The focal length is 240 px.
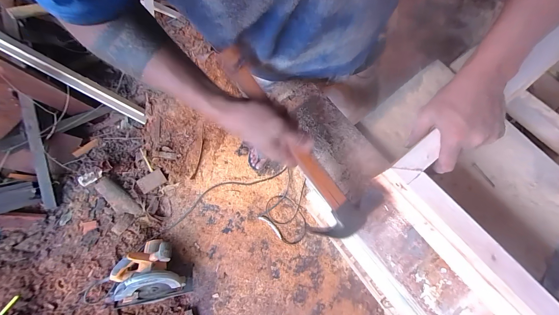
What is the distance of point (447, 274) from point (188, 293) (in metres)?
1.115

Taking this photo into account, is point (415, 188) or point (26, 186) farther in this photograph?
point (26, 186)

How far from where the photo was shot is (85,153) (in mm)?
1199

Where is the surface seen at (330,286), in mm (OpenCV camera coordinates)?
(238, 599, 1112)

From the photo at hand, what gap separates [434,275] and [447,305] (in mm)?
41

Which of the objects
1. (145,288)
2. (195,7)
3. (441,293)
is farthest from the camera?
(145,288)

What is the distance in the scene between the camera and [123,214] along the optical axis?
1.149m

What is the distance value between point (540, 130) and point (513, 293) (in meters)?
0.387

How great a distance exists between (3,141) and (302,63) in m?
1.313

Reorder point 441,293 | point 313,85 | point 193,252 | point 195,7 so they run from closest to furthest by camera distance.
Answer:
1. point 195,7
2. point 441,293
3. point 313,85
4. point 193,252

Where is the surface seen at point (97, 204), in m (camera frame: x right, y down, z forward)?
(-0.854, 0.221, 1.121)

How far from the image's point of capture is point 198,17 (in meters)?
0.261

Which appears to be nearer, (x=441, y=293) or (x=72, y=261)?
(x=441, y=293)

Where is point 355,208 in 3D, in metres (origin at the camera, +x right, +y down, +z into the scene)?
(0.113, 0.076, 0.357)

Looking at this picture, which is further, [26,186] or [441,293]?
[26,186]

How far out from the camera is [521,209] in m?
0.408

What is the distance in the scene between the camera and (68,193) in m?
1.125

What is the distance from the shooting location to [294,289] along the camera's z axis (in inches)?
44.04

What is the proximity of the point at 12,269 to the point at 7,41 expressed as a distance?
971 millimetres

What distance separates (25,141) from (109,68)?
1.697 ft

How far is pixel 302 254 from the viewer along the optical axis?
45.30 inches

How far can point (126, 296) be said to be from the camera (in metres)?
0.962

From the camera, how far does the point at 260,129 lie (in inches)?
11.80
